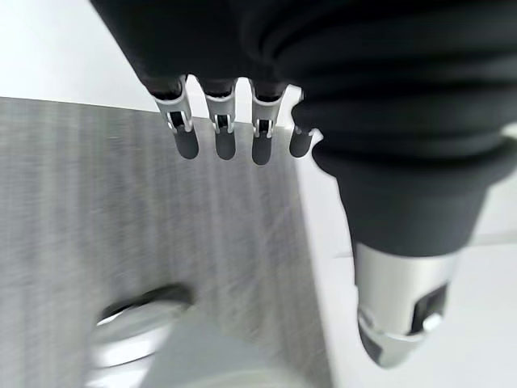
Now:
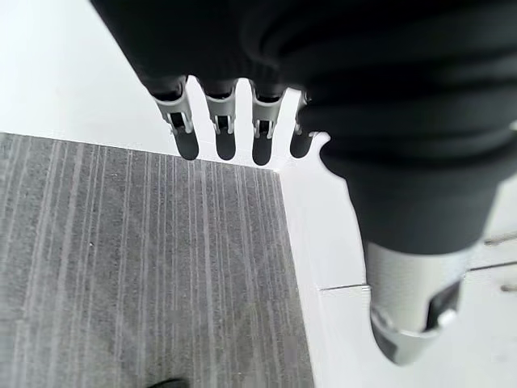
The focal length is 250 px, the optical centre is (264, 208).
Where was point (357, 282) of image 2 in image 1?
hidden
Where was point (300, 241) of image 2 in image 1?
[313, 205]
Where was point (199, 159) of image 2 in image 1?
[202, 117]
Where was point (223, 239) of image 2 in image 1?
[231, 204]
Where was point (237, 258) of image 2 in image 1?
[246, 223]
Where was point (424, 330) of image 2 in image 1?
on the gripper
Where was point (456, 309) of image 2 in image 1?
on the gripper
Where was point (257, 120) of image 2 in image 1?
on the gripper
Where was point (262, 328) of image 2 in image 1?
[273, 293]
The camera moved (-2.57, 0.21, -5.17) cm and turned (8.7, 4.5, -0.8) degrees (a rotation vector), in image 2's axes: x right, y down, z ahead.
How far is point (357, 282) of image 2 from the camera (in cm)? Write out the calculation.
Same point in image 1: hidden, so can't triangulate
Estimated depth ~ 55.8 cm
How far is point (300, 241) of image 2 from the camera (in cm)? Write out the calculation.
Same point in image 1: (313, 205)
Lens distortion: small
Without the rotation = (313, 205) rotated by (-8.7, -4.5, 0.8) degrees = (293, 244)
Shift in x = 293 - 300 = -7 px, too small to triangulate
Estimated depth ~ 77.2 cm
